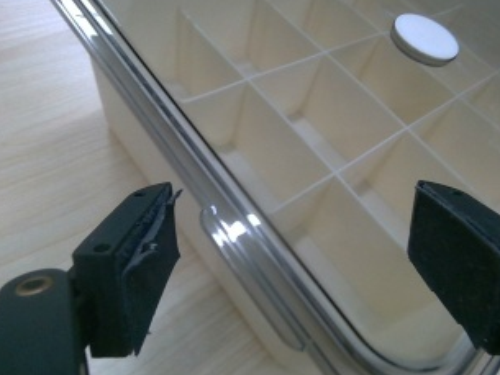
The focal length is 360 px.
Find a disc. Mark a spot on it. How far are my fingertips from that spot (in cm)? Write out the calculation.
Where the fingertips would meet: at (289, 205), depth ~ 11.4 cm
Disc: at (423, 38), depth ~ 17.8 cm
Forward = object depth - fingertip depth = 17.8 - 11.4 = 6.4 cm
Right of the fingertips ~ 7.3 cm
Down from the fingertips ~ -8.0 cm
Total distance = sqrt(forward**2 + right**2 + down**2) = sqrt(6.4**2 + 7.3**2 + (-8.0)**2) = 12.6 cm
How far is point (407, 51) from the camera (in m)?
0.17
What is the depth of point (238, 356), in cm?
15.2
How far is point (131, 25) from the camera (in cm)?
17.9
